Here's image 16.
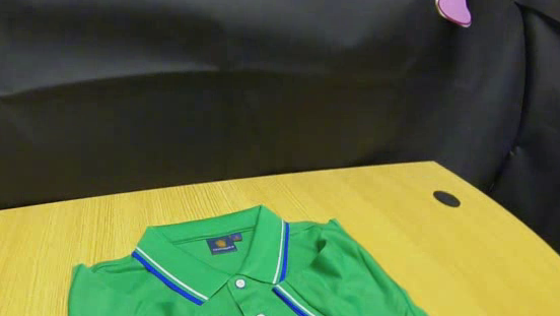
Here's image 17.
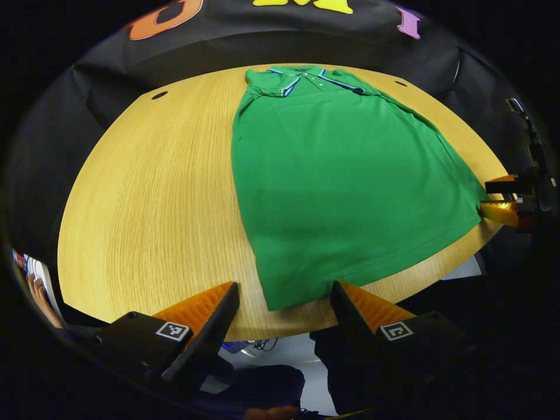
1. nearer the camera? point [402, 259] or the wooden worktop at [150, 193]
point [402, 259]
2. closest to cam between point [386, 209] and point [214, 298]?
point [214, 298]
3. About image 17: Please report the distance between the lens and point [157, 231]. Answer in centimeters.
approx. 15.7 cm
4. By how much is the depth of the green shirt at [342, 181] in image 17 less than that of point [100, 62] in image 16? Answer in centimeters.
15.6 cm
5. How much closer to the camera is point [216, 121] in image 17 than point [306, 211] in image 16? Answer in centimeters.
17.2 cm
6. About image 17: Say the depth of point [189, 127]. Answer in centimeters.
approx. 23.8 cm
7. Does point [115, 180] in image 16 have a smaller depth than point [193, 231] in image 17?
no
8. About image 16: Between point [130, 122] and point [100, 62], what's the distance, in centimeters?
approx. 9.7 cm
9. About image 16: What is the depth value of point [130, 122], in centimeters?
approx. 37.9 cm
